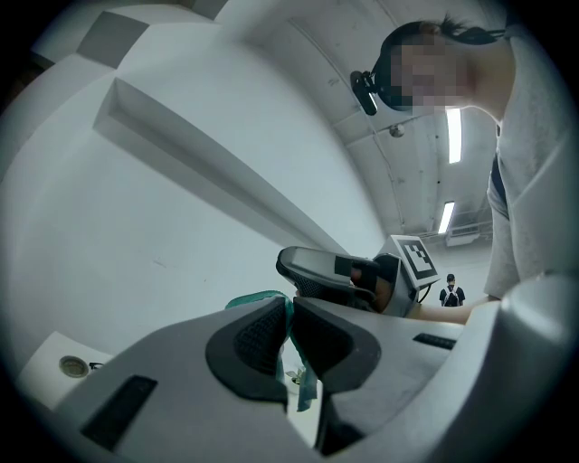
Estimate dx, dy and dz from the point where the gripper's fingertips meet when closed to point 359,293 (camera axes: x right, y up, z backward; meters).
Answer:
(0.065, -0.011, -0.014)

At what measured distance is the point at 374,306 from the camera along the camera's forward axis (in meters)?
0.12

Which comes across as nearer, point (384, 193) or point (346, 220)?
point (346, 220)

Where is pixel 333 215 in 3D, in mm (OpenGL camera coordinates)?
(328, 113, -966)

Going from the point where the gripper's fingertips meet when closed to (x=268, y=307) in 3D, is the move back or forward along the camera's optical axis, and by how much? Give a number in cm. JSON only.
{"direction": "back", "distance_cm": 2.3}

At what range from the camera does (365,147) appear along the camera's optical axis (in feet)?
5.58

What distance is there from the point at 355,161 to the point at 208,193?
226.6 centimetres

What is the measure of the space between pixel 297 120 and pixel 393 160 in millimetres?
2082

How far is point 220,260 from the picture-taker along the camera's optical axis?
52.1cm

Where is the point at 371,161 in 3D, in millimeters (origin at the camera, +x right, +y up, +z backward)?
(1339, 1130, -1870)

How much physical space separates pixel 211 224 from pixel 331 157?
1.21 metres

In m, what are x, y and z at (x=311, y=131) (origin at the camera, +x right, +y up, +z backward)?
(0.199, 0.855, -1.011)

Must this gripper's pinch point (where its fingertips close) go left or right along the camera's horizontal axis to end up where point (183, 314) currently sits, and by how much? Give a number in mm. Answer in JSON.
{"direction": "left", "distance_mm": 389}

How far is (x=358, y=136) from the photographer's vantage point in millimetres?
1587

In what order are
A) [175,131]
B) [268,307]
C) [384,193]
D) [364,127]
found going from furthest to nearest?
1. [384,193]
2. [364,127]
3. [175,131]
4. [268,307]

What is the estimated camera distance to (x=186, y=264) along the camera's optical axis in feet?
1.40

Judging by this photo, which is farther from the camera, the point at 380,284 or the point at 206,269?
the point at 206,269

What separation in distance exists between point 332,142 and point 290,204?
3.989 feet

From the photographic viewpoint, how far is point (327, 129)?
4.500 feet

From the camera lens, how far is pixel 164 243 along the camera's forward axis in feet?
1.25

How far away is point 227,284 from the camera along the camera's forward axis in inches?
20.61

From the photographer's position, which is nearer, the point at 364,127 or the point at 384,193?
the point at 364,127

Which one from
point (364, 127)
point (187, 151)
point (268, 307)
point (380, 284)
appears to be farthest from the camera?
point (364, 127)

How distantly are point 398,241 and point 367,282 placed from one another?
0.06m

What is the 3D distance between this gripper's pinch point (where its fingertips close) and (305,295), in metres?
0.05

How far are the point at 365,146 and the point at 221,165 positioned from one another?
2.10 meters

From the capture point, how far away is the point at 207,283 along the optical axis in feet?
1.54
